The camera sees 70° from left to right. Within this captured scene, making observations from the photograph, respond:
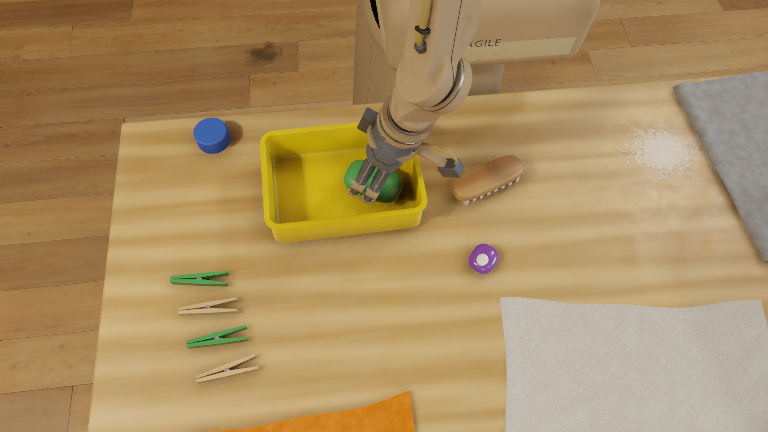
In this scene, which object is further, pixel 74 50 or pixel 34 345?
pixel 74 50

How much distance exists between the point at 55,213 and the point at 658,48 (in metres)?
2.091

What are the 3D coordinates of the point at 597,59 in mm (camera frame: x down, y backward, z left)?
(-558, -1956, -762)

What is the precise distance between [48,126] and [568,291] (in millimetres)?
1728

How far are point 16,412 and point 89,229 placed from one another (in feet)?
1.681

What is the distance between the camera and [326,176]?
0.782 m

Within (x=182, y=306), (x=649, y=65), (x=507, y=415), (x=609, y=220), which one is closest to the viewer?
(x=507, y=415)

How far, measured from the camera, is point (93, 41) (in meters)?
1.927

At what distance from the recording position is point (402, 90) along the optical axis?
1.713 ft

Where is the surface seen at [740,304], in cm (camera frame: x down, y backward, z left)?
(11.5, -71.5, -46.5)

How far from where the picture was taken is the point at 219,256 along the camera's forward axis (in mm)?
726

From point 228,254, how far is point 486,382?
14.51 inches

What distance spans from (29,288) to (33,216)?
22.8 centimetres

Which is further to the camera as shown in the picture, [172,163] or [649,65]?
[649,65]

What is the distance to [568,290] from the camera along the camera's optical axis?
0.718 meters

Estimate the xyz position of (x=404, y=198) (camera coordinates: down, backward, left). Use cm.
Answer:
(-2.5, -76.9, -2.9)

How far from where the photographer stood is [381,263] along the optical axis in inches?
28.66

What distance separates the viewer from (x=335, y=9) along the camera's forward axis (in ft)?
6.655

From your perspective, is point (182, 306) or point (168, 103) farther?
point (168, 103)

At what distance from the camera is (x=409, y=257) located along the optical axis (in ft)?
2.404

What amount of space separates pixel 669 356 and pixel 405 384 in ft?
1.088

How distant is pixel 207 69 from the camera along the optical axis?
1.886 metres

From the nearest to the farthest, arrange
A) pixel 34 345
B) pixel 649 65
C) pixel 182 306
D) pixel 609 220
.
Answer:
pixel 182 306, pixel 609 220, pixel 34 345, pixel 649 65
